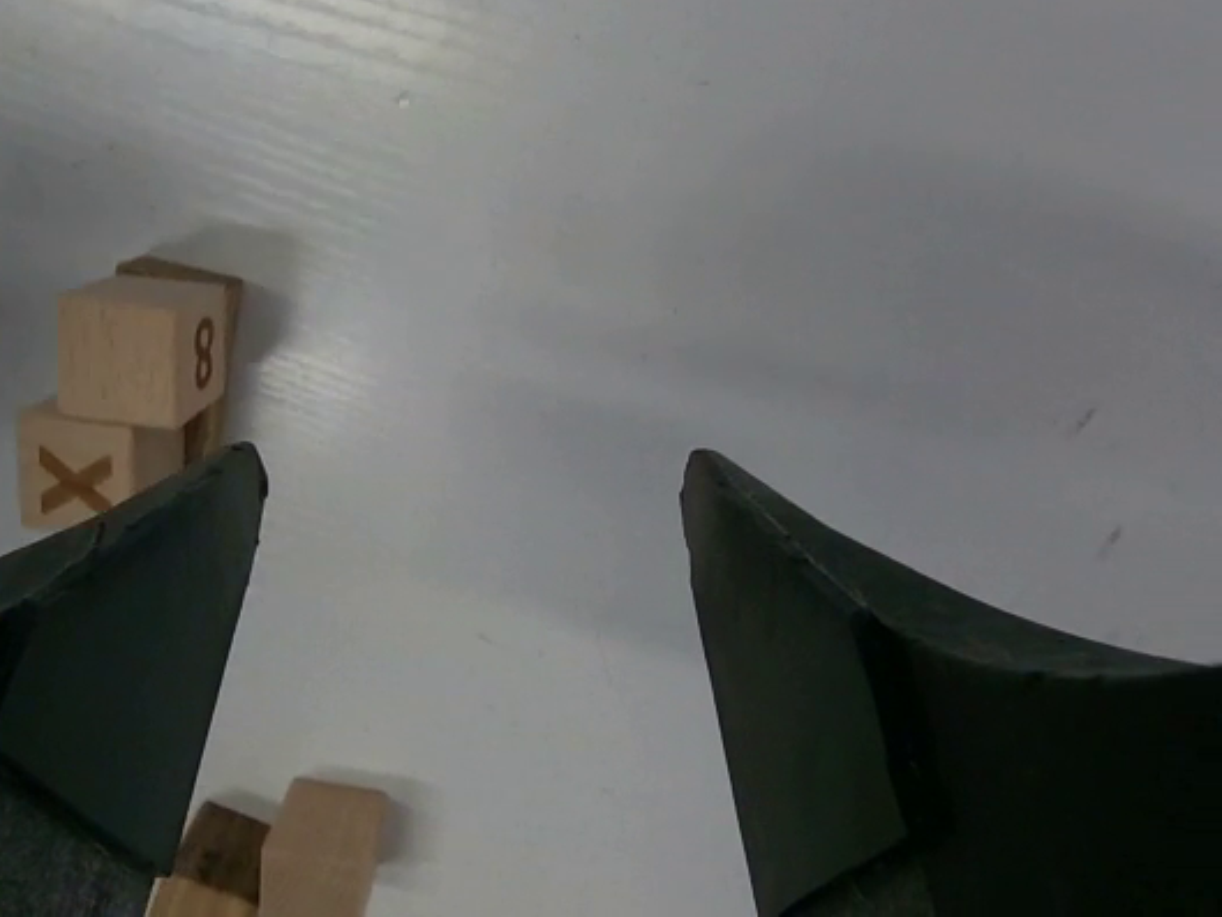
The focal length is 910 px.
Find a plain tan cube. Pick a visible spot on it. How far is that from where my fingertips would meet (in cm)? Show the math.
Where the fingertips would meet: pixel (468, 470), depth ≈ 14.9 cm
Plain tan cube: pixel (142, 340), depth ≈ 20.7 cm
Ahead = object depth - fingertip depth = 20.7 - 14.9 = 5.8 cm
Right of the fingertips ≈ -7.7 cm
Down from the fingertips ≈ -2.2 cm
Straight-line distance = √(ahead² + right² + down²) = √(5.8² + (-7.7)² + (-2.2)²) = 9.9 cm
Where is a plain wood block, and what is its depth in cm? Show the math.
Location: (322, 853)
Edge pixels: (267, 843), (376, 864)
Span in pixels = √((376 - 267)² + (864 - 843)²) = 111 px
True span ≈ 3.2 cm
Depth = focal length · true span / span in pixels = 910 · 3.2 / 111 = 26.2 cm
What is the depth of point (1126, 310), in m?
0.230
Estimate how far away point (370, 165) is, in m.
0.236
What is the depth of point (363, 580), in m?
0.267
